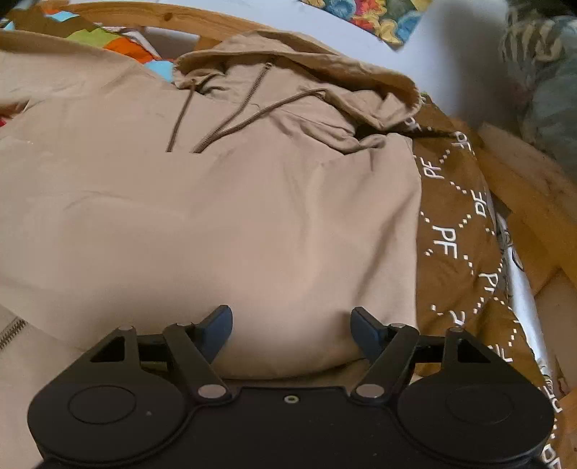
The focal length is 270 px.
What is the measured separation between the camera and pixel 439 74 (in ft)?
1.398

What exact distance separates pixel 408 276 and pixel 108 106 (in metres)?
0.376

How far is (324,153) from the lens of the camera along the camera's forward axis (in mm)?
275

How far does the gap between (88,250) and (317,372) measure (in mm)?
174

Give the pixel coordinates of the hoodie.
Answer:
(252, 217)

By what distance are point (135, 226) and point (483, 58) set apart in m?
0.709

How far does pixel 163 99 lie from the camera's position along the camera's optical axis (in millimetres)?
279

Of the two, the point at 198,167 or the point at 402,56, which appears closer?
the point at 198,167

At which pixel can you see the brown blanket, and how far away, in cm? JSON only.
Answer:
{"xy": [454, 231], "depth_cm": 23.8}

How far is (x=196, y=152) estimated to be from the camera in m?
0.242

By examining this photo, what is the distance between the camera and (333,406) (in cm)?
5.1

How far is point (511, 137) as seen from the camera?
0.349 metres

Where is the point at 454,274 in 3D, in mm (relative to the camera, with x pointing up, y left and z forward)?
(-25, -147, 213)

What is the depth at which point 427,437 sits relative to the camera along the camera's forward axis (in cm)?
3.7

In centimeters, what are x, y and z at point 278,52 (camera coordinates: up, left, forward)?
(24.6, 1.7, 27.6)

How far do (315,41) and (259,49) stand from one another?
0.116 m

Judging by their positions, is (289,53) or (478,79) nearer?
(289,53)

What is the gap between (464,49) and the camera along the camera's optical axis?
0.374 metres

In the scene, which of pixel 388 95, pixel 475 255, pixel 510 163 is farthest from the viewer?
pixel 510 163
